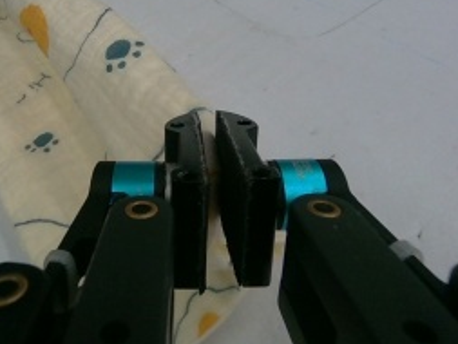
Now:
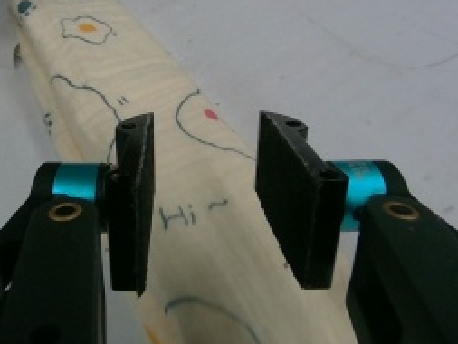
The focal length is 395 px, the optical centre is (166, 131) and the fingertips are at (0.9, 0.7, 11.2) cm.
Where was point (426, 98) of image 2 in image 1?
[317, 64]
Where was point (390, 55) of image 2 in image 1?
[286, 28]
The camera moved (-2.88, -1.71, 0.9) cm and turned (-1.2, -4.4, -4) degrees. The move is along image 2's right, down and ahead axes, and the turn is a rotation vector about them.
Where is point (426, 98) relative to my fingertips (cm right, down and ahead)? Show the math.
Same point in image 1: (317, 64)
Lens distortion: small
With the camera's turn undone = (317, 64) rotated by (1.2, 4.4, 4) degrees = (358, 65)
Shift in x = 358 − 426 = -68 px
Pixels from centre = 358 − 166 = 192 px
Depth = (focal length × move right − pixels from centre × move ahead) ÷ shift = (395 × (-2.88) − 192 × 0.9) ÷ (-68) = (-1137.6 − 172.8) ÷ (-68) = -1310.4 ÷ (-68) = 19.3 cm
Right of the camera ≈ 12.9 cm
Down from the camera ≈ -1.6 cm
From the fingertips = (right, down, depth) − fingertips = (12.9, -1.6, 19.3) − (0.9, 0.7, 11.2) = (12.0, -2.3, 8.1) cm
Would the fingertips close on that exact spot? no
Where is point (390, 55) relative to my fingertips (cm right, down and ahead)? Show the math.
Same point in image 1: (286, 28)
Lens distortion: small
With the camera's turn undone = (286, 28) rotated by (1.2, 4.4, 4) degrees = (328, 26)
Shift in x = 328 − 390 = -62 px
Pixels from centre = 328 − 166 = 162 px
Depth = (focal length × move right − pixels from centre × move ahead) ÷ shift = (395 × (-2.88) − 162 × 0.9) ÷ (-62) = (-1137.6 − 145.8) ÷ (-62) = -1283.4 ÷ (-62) = 20.7 cm
Right of the camera = (x − centre x) × depth ÷ focal length = (390 − 166) × 20.7 ÷ 395 = 11.7 cm
Down from the camera = (y − centre y) × depth ÷ focal length = (55 − 131) × 20.7 ÷ 395 = -4.0 cm
From the fingertips = (right, down, depth) − fingertips = (11.7, -4.0, 20.7) − (0.9, 0.7, 11.2) = (10.8, -4.7, 9.5) cm
Would the fingertips close on that exact spot? no
